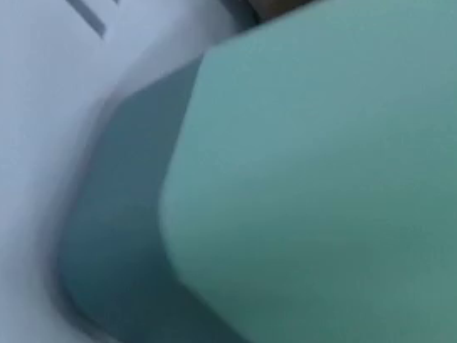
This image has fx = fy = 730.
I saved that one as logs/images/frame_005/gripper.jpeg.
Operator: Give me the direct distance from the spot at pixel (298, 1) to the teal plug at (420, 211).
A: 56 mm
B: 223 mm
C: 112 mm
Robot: A
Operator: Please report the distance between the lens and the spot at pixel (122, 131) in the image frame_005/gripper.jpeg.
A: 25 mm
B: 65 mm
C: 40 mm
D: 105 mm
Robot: B
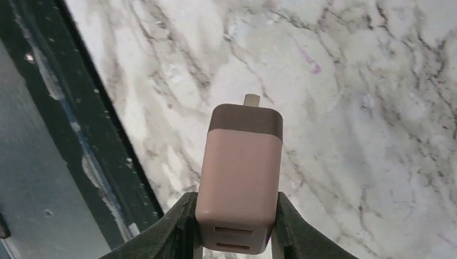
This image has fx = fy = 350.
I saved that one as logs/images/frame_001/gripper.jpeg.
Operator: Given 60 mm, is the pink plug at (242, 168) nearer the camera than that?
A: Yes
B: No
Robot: B
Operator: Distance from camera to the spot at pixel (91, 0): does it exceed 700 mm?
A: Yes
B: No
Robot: B
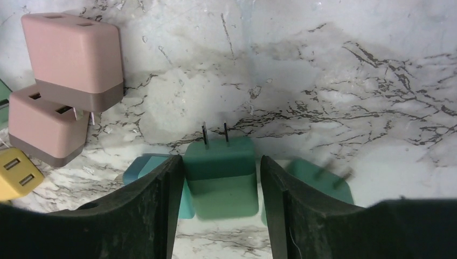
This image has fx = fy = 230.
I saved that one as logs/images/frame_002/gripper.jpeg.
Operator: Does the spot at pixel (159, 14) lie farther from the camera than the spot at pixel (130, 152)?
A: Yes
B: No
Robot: B
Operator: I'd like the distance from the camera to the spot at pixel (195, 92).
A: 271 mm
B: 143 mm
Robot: B
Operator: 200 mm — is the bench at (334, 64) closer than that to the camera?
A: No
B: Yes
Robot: B
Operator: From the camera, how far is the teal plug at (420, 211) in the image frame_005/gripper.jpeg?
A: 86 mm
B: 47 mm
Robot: B
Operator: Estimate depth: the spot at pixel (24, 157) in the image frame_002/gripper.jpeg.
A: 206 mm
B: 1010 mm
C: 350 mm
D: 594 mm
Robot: A
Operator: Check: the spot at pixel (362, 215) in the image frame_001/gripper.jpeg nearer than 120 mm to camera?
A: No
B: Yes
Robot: A
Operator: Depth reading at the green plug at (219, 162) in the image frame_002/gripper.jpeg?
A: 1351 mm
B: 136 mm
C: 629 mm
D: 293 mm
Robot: B
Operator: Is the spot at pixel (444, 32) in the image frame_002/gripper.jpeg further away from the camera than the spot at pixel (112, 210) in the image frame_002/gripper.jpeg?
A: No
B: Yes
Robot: B
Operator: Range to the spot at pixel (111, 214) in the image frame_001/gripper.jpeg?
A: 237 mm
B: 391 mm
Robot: B
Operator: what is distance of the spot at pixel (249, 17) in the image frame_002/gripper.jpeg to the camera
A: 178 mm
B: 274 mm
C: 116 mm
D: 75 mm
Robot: C
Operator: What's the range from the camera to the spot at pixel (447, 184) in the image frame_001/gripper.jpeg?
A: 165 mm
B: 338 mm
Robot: A
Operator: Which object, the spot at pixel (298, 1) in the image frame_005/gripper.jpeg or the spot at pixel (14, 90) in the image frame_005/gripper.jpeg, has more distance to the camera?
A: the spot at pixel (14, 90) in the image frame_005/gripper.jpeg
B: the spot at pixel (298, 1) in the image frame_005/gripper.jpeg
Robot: B
